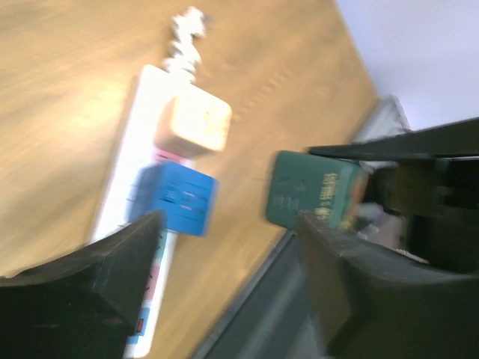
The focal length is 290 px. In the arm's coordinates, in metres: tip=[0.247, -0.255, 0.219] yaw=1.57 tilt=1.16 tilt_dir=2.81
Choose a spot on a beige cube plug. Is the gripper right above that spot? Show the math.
Beige cube plug: at (193, 125)
Spot straight below the gripper: (123, 224)
Offset right in the picture ≈ 0.037 m
Offset up in the picture ≈ 0.092 m
Picture right, in the arm's axes = (cos(yaw), sin(yaw)) = (cos(1.57), sin(1.57)) = (0.001, 1.000)
Picture up, in the arm's axes = (-sin(yaw), cos(yaw)) = (-1.000, 0.001)
Move = offset right * picture right + offset up * picture up = 0.037 * (0.001, 1.000) + 0.092 * (-1.000, 0.001) = (-0.092, 0.037) m
New position = tip + move = (0.247, -0.255) + (-0.092, 0.037) = (0.155, -0.218) m
Distance to move = sqrt((-0.092)^2 + 0.037^2) = 0.099 m
Lined up (within 0.02 m)? 0.099 >= 0.02, so no
